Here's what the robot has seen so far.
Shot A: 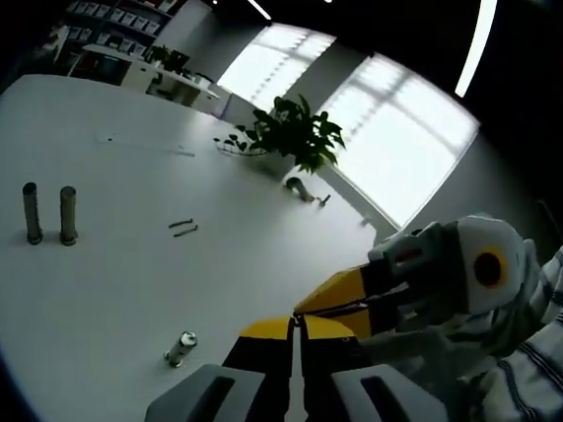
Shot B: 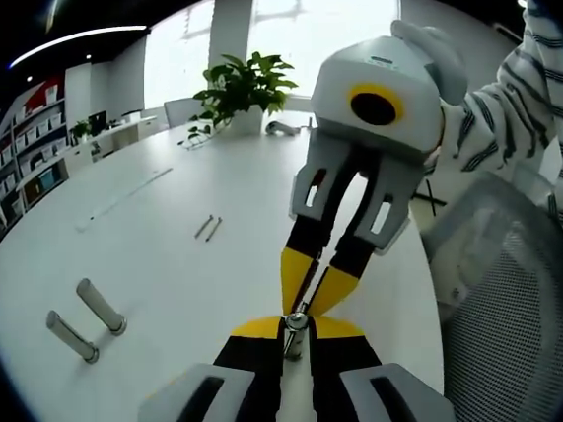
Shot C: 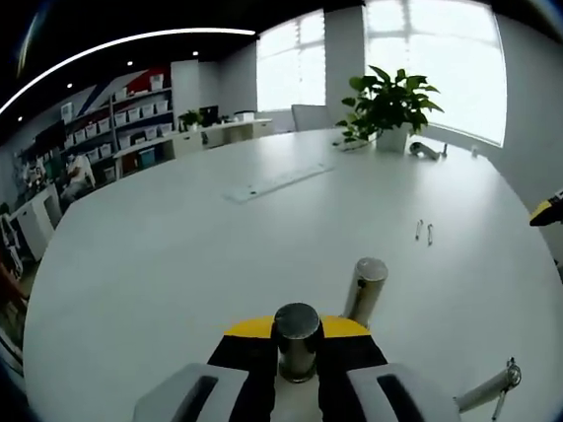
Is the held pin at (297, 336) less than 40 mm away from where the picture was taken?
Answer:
Nope
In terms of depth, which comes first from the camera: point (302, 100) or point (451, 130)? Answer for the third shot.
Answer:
Point (451, 130) is the nearer one.
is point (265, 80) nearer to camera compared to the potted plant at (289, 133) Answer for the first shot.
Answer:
Nope
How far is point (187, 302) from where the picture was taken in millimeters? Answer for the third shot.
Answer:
I'd say 165 mm.
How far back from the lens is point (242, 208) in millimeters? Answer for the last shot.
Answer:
Point (242, 208) sits about 326 mm away.
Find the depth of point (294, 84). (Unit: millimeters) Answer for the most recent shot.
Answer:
The camera is 3116 mm from point (294, 84).
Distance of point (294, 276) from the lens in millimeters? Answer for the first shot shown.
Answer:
390 mm.
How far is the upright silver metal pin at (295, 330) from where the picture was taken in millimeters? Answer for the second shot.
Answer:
Roughly 109 mm from the viewpoint.
